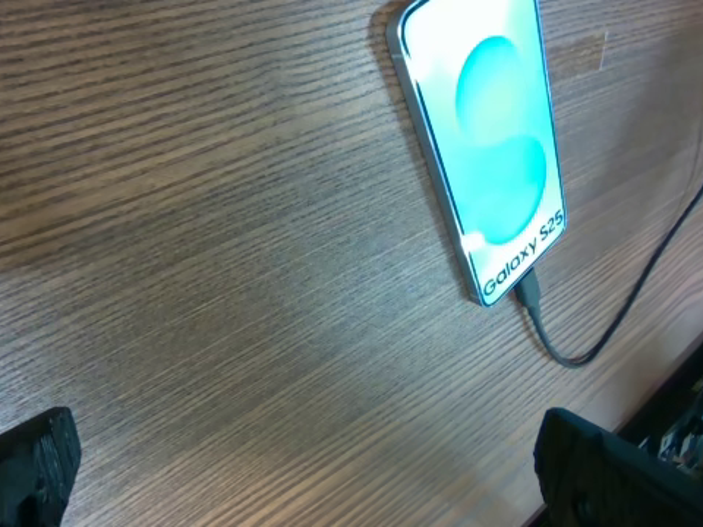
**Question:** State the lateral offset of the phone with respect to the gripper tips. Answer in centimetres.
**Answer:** 5.6cm right to line up with the phone.

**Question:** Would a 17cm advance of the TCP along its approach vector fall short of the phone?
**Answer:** No

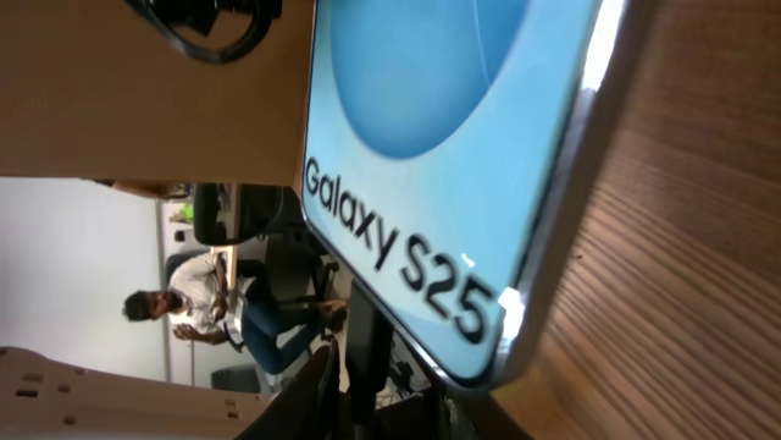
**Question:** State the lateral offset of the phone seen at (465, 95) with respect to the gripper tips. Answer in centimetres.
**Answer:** 1.0cm right to line up with the phone seen at (465, 95).

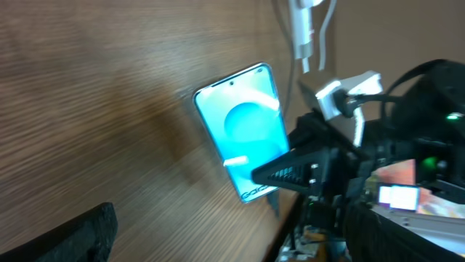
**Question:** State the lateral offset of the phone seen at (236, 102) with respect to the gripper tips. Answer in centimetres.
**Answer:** 0.4cm right to line up with the phone seen at (236, 102).

